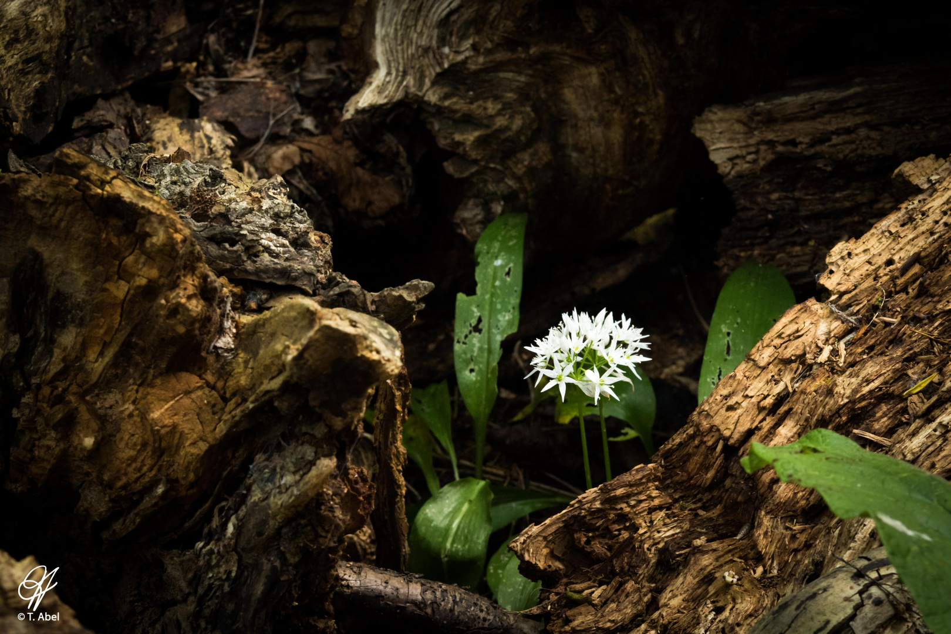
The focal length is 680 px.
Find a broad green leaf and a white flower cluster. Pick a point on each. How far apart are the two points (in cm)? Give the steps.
Broad green leaf: at (489, 319), depth ≈ 28.2 cm
White flower cluster: at (587, 353), depth ≈ 22.1 cm
Offset in the image plane ≈ 3.3 cm
Depth offset = 28.2 − 22.1 = 6.1 cm
Distance = √(offset in the image plane² + depth offset²) = √(3.3² + 6.1²) = 6.9 cm
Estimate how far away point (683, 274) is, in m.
0.36
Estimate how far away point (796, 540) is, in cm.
17.7
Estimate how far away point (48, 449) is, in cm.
17.1
